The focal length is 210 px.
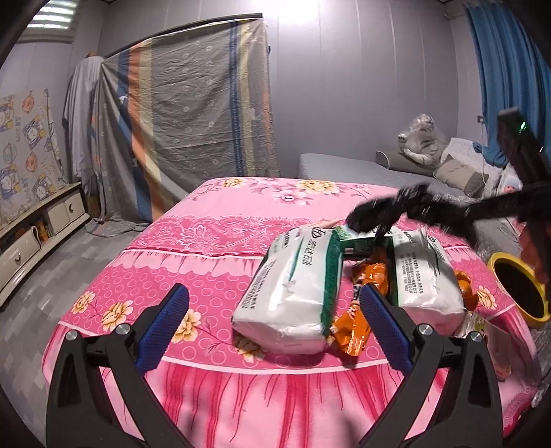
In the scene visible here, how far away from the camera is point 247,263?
303 millimetres

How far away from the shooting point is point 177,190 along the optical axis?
1.510 meters

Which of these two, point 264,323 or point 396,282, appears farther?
point 396,282

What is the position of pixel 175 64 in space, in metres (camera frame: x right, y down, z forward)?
(-0.741, -1.178, 1.098)

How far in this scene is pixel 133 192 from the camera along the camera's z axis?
1.511m

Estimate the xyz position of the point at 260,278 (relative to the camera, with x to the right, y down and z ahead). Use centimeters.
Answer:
(-1.6, 5.6, 21.3)

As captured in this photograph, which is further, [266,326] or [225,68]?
[225,68]

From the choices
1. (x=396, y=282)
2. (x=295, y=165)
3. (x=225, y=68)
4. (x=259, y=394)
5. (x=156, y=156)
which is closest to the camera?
(x=259, y=394)

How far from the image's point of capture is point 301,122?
5.950 feet

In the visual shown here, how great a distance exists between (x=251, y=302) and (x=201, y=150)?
1.457m

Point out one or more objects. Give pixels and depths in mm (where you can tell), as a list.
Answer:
- yellow-rimmed bin (516, 262)
- pink flowered bed (220, 241): 360 mm
- orange wrapper (355, 330): 170 mm

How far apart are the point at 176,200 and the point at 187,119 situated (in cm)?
62.7

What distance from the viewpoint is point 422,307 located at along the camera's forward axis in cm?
15.7

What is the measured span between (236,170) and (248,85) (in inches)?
24.40

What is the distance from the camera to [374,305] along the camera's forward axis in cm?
9.4

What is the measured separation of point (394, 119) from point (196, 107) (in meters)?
1.854

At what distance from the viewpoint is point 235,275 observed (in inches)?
10.91

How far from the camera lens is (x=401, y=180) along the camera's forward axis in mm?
1328
